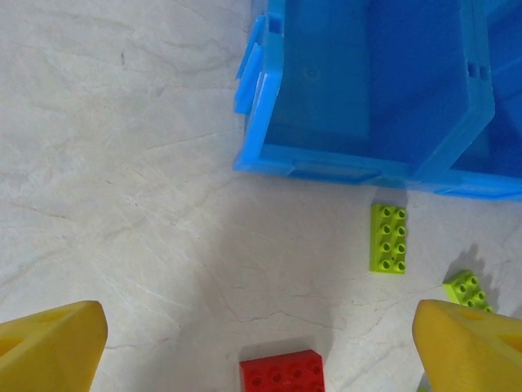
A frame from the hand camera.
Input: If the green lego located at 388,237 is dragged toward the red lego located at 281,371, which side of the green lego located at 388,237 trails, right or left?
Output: right
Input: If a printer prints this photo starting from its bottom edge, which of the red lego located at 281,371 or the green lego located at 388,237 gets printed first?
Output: the red lego
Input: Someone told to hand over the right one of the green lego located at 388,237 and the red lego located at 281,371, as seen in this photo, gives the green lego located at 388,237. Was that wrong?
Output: no
